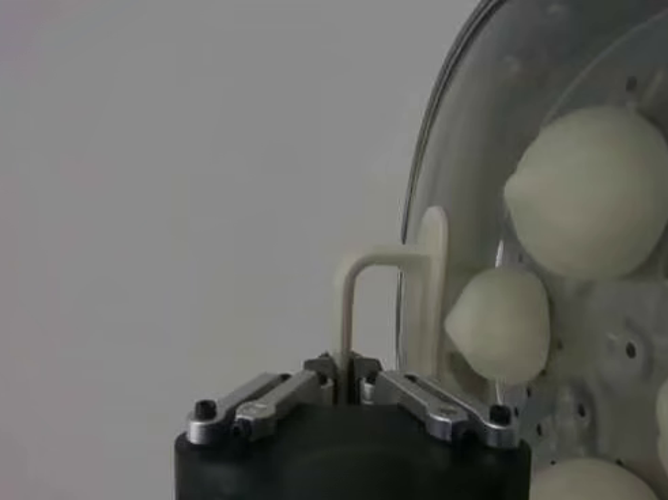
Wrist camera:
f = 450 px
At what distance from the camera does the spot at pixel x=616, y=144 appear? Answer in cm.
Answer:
18.1
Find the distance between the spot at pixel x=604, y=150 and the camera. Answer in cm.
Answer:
18.2
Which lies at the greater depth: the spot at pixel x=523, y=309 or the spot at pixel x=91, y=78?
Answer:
spot at pixel x=91, y=78
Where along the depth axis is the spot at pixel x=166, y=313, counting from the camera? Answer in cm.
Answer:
50.6
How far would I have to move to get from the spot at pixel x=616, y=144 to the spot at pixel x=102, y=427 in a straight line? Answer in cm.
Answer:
55.5
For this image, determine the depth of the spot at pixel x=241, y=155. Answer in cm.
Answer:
51.1
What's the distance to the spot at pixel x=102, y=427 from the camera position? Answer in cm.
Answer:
50.3
